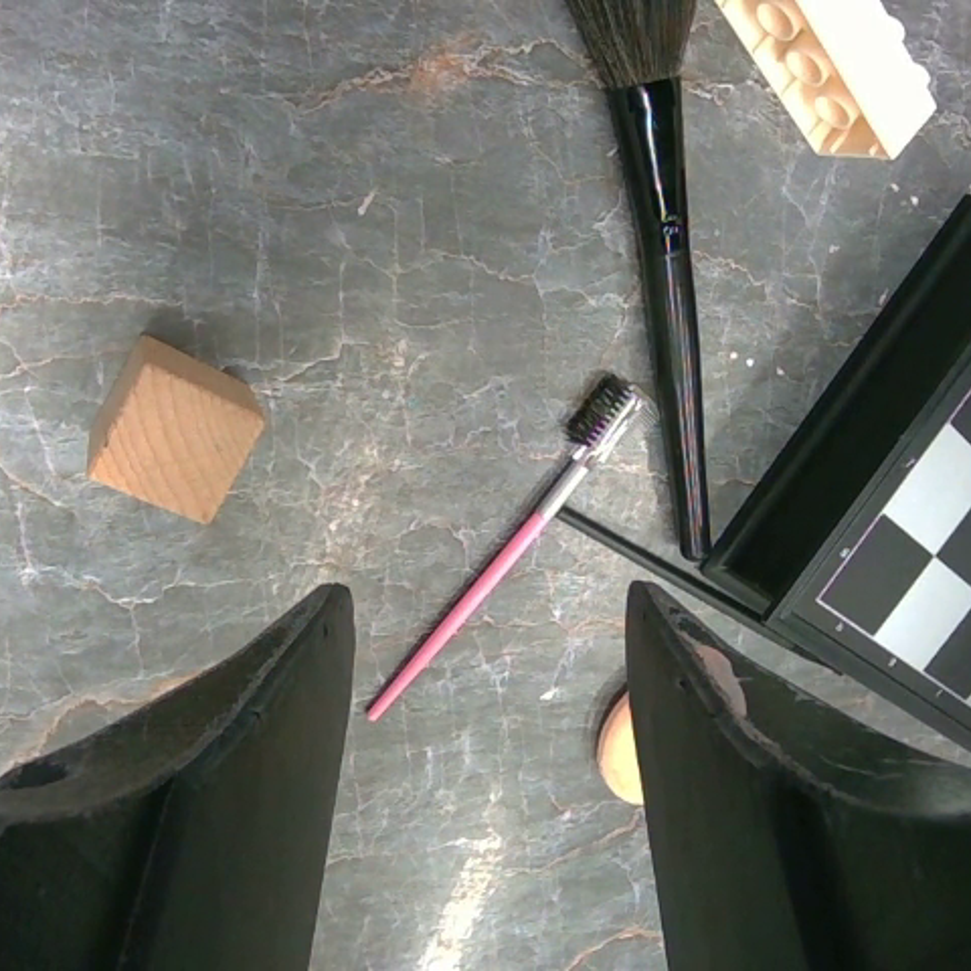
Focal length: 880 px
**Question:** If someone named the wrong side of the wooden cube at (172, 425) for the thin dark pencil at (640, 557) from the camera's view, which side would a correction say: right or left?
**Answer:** right

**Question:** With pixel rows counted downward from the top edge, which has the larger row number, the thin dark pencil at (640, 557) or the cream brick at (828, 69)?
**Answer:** the thin dark pencil

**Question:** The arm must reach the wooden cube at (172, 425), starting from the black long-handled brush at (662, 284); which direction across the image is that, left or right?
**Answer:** left

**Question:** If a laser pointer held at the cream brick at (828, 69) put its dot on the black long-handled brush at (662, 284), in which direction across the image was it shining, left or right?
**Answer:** left

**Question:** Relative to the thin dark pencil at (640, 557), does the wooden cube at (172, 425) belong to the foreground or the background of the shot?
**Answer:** the foreground

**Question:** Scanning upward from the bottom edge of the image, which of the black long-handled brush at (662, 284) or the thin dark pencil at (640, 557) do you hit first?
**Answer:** the thin dark pencil

